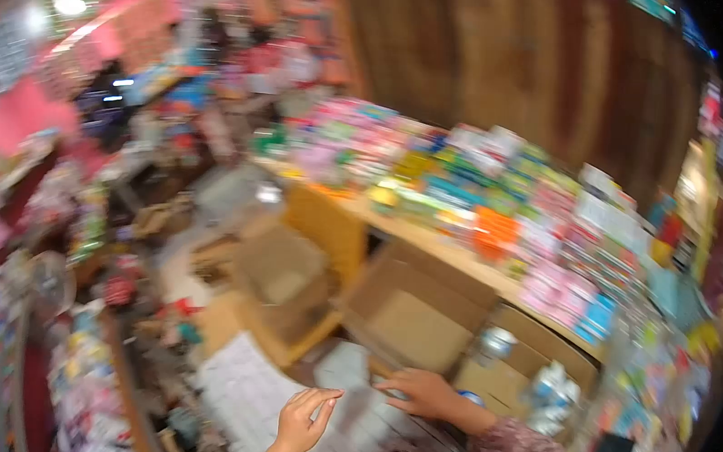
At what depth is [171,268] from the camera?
1883 mm

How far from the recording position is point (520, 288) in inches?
25.87

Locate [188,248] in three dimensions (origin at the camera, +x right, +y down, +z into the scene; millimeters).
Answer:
(-1388, 177, 1930)

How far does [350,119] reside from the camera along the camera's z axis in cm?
119.3

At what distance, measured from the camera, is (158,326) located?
131.0 cm

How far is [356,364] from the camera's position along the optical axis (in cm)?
138.2

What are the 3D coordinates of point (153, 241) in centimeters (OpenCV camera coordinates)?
(-182.7, 12.7, 196.7)

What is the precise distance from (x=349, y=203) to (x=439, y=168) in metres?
0.335

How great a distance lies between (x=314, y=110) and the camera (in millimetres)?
1341

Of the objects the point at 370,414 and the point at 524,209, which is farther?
the point at 370,414

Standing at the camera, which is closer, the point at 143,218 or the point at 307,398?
the point at 307,398

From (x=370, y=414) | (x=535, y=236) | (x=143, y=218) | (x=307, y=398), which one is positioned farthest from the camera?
(x=143, y=218)

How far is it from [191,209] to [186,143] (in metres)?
0.758

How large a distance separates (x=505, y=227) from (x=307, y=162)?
0.807m

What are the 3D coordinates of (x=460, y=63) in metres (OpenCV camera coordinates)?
(1.015, -1.564, 2.249)

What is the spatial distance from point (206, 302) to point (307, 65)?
5.404 ft

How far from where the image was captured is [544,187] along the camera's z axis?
79.0 cm

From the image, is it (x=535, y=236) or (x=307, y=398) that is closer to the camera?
(x=307, y=398)

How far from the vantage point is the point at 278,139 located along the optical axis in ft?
4.147

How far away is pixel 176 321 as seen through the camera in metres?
1.427

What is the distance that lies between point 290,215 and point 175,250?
1.476 metres

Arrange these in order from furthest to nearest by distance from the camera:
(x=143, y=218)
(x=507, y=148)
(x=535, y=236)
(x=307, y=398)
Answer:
(x=143, y=218)
(x=507, y=148)
(x=535, y=236)
(x=307, y=398)

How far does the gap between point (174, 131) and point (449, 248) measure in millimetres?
1837
